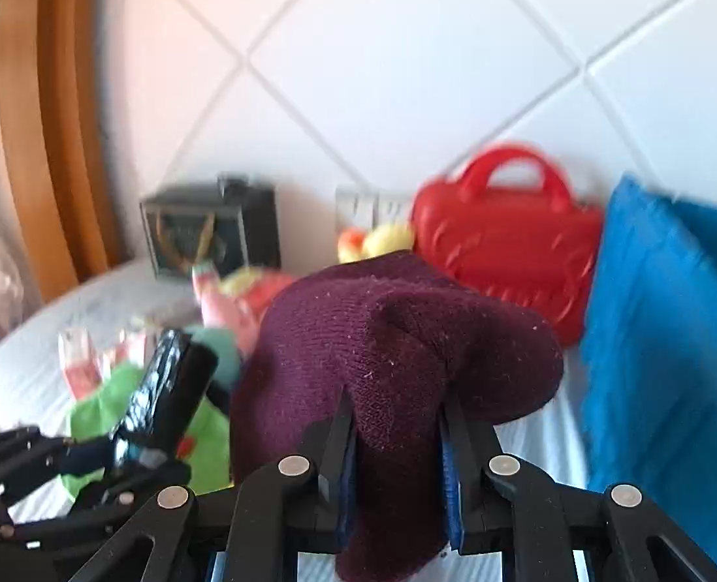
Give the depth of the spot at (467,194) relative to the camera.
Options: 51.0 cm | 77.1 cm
51.0 cm
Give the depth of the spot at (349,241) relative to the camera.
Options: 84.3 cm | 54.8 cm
54.8 cm
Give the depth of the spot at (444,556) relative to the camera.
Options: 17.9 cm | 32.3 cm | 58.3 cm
32.3 cm
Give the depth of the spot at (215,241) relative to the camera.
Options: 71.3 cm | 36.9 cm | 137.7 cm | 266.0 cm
71.3 cm
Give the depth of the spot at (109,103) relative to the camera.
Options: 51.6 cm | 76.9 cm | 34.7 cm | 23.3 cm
76.9 cm
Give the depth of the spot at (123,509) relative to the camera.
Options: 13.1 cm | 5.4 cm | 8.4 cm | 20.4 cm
13.1 cm
